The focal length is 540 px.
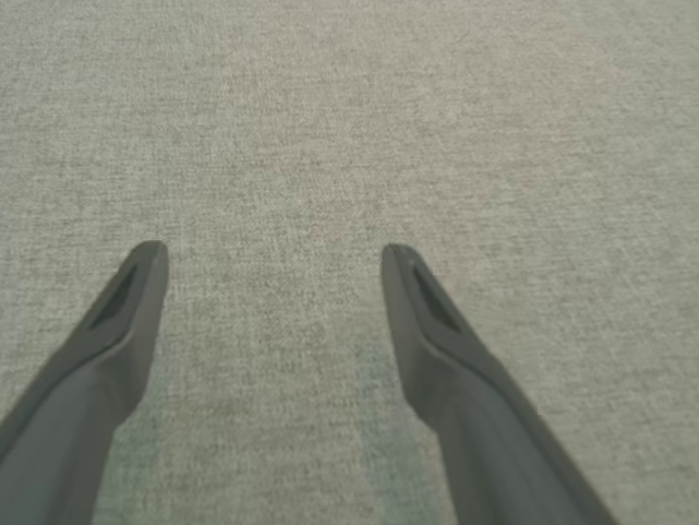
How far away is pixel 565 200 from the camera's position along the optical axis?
15.9 centimetres

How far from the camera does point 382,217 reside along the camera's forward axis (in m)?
0.14

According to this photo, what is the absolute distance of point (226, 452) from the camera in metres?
0.10

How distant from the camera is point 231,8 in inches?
8.07

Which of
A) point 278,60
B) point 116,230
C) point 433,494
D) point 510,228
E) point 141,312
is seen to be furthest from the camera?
point 278,60

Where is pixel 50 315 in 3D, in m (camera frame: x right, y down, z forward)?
(-0.067, 0.012, 0.111)

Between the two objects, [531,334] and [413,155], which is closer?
[531,334]

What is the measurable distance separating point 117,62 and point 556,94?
0.15 m

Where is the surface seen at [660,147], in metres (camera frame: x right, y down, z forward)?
(0.096, -0.036, 0.181)

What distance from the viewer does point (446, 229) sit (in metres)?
0.15

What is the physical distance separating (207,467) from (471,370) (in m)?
0.06

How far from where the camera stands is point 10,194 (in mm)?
128

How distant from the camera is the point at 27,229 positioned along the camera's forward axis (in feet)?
0.40

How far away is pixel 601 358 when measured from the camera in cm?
13.1

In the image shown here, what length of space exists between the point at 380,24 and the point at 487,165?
85 millimetres

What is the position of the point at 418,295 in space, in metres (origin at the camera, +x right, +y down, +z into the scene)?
(0.011, 0.005, 0.091)

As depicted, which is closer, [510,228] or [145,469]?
[145,469]

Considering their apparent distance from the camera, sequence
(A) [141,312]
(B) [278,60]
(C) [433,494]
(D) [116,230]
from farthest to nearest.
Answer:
(B) [278,60]
(D) [116,230]
(C) [433,494]
(A) [141,312]

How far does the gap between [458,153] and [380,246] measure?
1.80 inches

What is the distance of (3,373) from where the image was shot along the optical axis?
0.10 meters

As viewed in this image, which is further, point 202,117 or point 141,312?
point 202,117

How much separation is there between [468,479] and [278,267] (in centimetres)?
7.1
